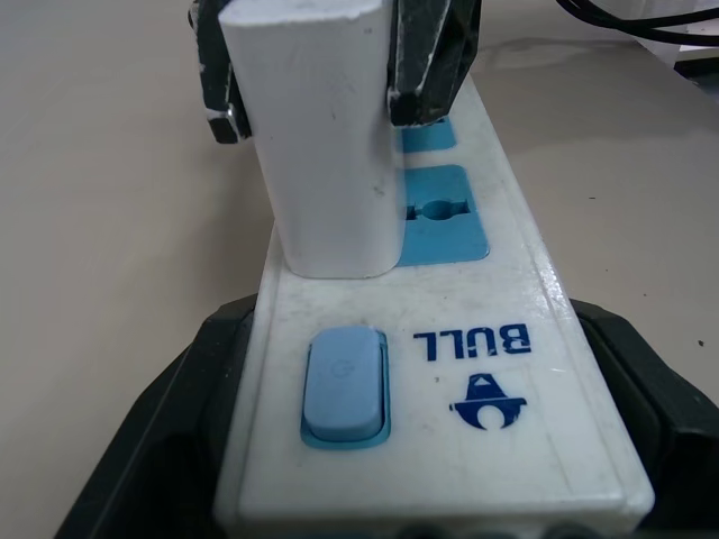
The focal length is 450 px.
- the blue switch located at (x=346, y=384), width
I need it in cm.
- 1.2 cm
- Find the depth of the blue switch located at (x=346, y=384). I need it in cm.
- 6.5 cm
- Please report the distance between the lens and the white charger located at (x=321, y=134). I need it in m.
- 0.065 m
